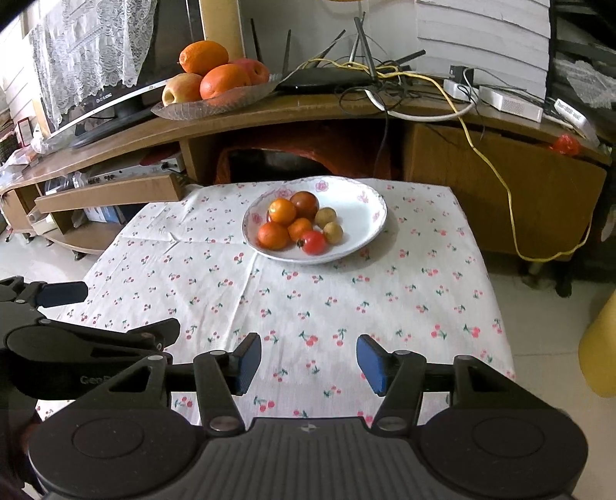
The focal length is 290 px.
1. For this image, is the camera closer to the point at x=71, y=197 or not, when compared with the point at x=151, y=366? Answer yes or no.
no
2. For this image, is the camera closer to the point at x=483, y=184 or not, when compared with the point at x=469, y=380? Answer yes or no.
no
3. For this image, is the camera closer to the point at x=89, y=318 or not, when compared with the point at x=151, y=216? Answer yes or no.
yes
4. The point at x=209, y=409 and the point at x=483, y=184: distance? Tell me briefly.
Estimated: 52.2 centimeters.
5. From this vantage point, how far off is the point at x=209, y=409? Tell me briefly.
The camera is 6.0 centimeters from the point at x=209, y=409.
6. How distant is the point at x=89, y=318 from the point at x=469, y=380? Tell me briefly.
Roughly 42.5 centimeters in a straight line.
